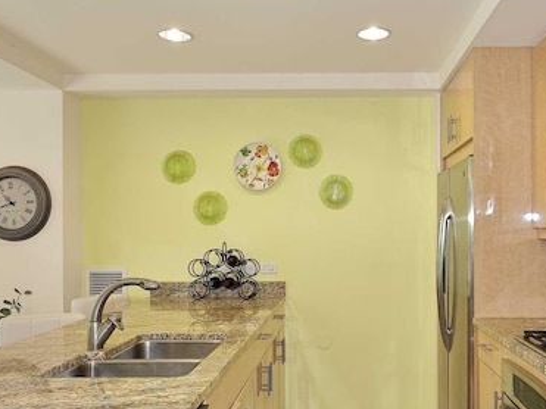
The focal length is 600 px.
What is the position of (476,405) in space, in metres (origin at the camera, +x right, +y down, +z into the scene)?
(1.03, 1.02, 2.93)

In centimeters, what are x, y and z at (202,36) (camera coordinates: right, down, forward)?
(-37, -91, 335)

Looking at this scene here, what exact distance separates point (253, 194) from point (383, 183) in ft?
3.05

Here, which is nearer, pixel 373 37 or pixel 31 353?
pixel 31 353

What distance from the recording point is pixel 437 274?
12.2 feet

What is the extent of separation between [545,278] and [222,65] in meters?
2.32

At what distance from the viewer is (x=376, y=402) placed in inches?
164

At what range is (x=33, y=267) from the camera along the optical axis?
424 cm

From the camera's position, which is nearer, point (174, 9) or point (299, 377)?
point (174, 9)

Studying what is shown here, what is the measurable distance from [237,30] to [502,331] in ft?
6.61

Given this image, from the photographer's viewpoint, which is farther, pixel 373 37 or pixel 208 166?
pixel 208 166

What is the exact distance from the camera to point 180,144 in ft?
14.6

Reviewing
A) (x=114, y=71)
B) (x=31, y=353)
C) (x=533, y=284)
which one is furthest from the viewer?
(x=114, y=71)

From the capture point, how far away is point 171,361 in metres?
2.21

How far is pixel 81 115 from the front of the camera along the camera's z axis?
4524 millimetres

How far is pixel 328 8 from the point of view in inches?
114

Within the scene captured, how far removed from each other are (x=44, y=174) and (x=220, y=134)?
1.20m

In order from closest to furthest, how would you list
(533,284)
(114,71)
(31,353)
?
(31,353)
(533,284)
(114,71)

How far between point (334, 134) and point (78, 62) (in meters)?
1.73

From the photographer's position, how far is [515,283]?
2.97 meters

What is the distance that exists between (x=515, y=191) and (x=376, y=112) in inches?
59.3

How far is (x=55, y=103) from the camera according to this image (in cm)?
424

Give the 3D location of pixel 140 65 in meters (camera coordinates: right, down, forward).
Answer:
(-0.83, -0.88, 3.97)
